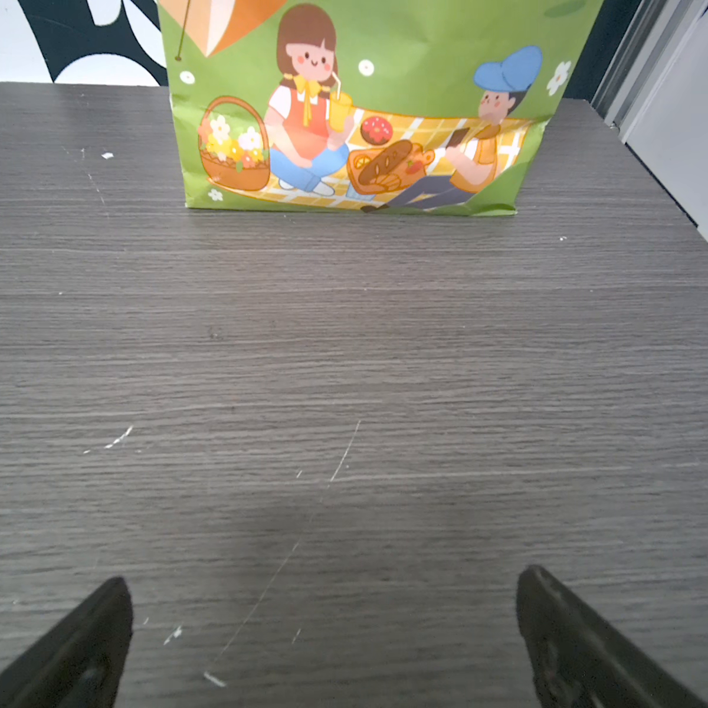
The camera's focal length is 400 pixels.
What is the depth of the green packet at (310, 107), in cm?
20.8
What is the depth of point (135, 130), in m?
0.304
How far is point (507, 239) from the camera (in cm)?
24.8
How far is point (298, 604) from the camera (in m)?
0.131
